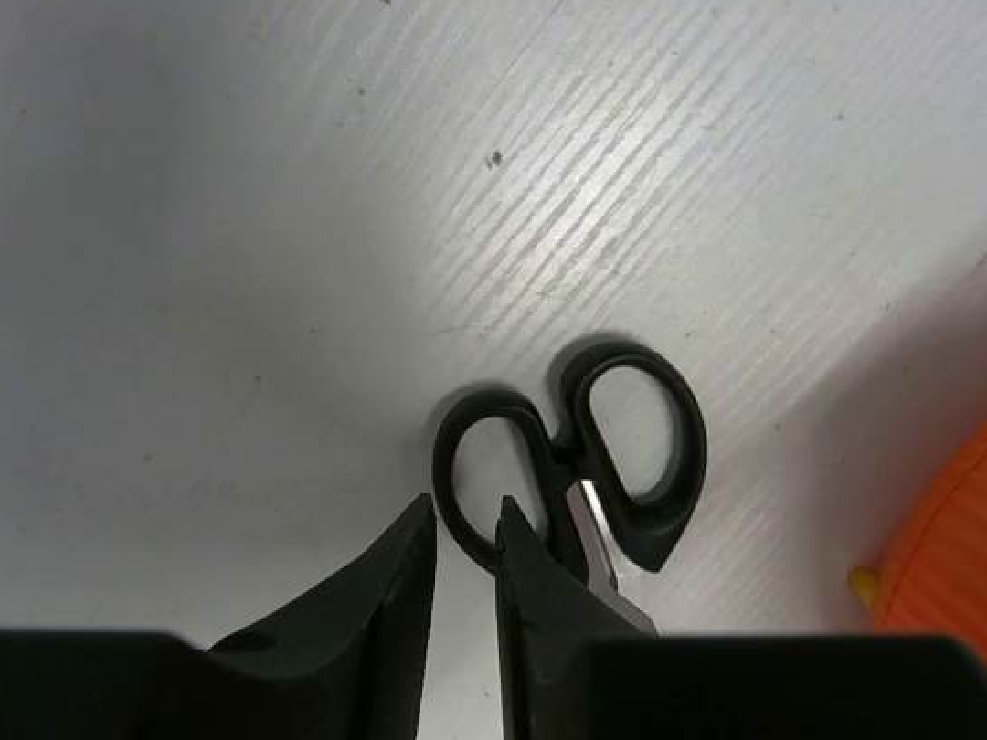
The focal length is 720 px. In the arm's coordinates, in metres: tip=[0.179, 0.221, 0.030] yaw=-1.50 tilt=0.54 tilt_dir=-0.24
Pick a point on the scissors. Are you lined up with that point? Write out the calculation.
Scissors: at (576, 475)
Spot straight below the gripper: (453, 477)
Error right in the picture ≈ 0.029 m
Error up in the picture ≈ -0.001 m
Picture right, in the arm's axes = (cos(yaw), sin(yaw)) = (cos(-1.50), sin(-1.50)) = (0.071, -0.997)
Picture up, in the arm's axes = (-sin(yaw), cos(yaw)) = (0.997, 0.071)
Move = error right × picture right + error up × picture up = 0.029 × (0.071, -0.997) + (-0.001) × (0.997, 0.071) = (0.001, -0.029) m
Target = tip + move = (0.179, 0.221) + (0.001, -0.029) = (0.180, 0.192) m
Distance to move = √(0.001² + (-0.029)²) = 0.029 m
Lined up (within 0.02 m)? 0.029 ≥ 0.02, so no
